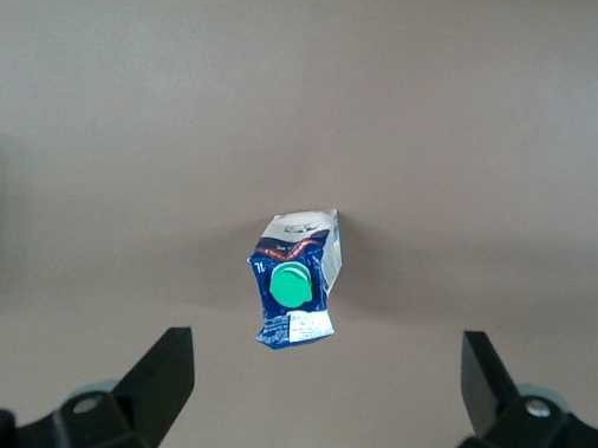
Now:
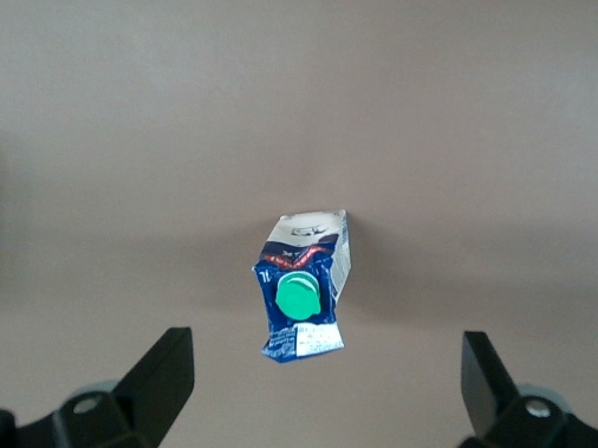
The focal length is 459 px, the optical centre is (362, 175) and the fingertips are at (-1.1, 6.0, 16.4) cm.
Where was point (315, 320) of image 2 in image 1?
[307, 308]
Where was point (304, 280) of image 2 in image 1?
[296, 270]
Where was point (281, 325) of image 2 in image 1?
[275, 313]
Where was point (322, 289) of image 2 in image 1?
[313, 278]
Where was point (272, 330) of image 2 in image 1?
[266, 317]
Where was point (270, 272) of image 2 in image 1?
[264, 263]
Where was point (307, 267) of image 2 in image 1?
[299, 258]
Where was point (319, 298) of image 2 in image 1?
[311, 286]
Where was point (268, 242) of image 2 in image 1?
[263, 238]
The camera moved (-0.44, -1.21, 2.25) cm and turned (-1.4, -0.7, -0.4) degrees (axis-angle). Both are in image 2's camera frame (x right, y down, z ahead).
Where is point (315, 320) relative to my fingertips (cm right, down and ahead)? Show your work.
Match in image 1: (307, 308)
Lens distortion: small
Corrected for the turn = (307, 308) rotated by (1.4, 0.7, 0.4) degrees = (312, 295)
Disparity in y = 295 - 320 = -25 px
Pixels from centre = 295 - 175 = 120 px
Depth = (focal length * move down - pixels from centre * move ahead) / disparity = (459 * (-1.21) - 120 * 2.25) / (-25) = (-555.39 - 270) / (-25) = -825.39 / (-25) = 33.0 cm
Right of the camera = (x - centre x) * depth / focal length = (315 - 362) * 33.0 / 459 = -3.4 cm
Down from the camera = (y - centre y) * depth / focal length = (320 - 175) * 33.0 / 459 = 10.4 cm
Offset = (right, down, depth) - fingertips = (-3.4, 10.4, 33.0) - (-1.1, 6.0, 16.4) = (-2.3, 4.4, 16.6) cm
Would closing now pinch that exact spot? no
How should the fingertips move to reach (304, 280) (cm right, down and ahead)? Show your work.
Match in image 1: (296, 270)
Lens distortion: small
Corrected for the turn = (296, 270) rotated by (1.4, 0.7, 0.4) degrees = (301, 258)
Disparity in y = 258 - 280 = -22 px
Pixels from centre = 258 - 175 = 83 px
Depth = (focal length * move down - pixels from centre * move ahead) / disparity = (459 * (-1.21) - 83 * 2.25) / (-22) = (-555.39 - 186.75) / (-22) = -742.14 / (-22) = 33.7 cm
Right of the camera = (x - centre x) * depth / focal length = (304 - 362) * 33.7 / 459 = -4.3 cm
Down from the camera = (y - centre y) * depth / focal length = (280 - 175) * 33.7 / 459 = 7.7 cm
Offset = (right, down, depth) - fingertips = (-4.3, 7.7, 33.7) - (-1.1, 6.0, 16.4) = (-3.2, 1.7, 17.3) cm
Would closing now pinch that exact spot? no
